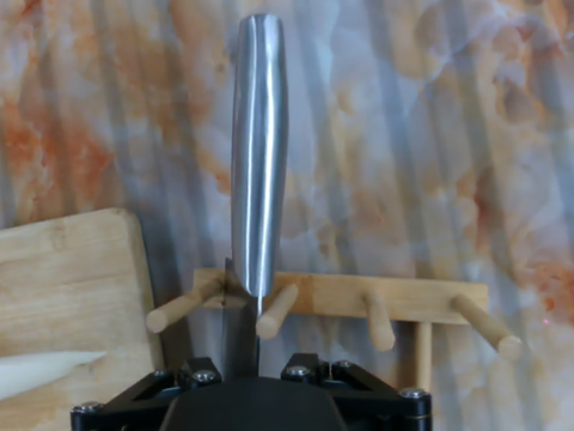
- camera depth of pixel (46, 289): 31.0 centimetres.
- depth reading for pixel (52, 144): 32.8 centimetres.
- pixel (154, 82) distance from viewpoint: 32.1 centimetres.
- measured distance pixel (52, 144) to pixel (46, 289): 8.9 centimetres.
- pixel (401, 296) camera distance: 28.9 centimetres.
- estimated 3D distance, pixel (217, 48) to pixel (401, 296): 17.5 centimetres.
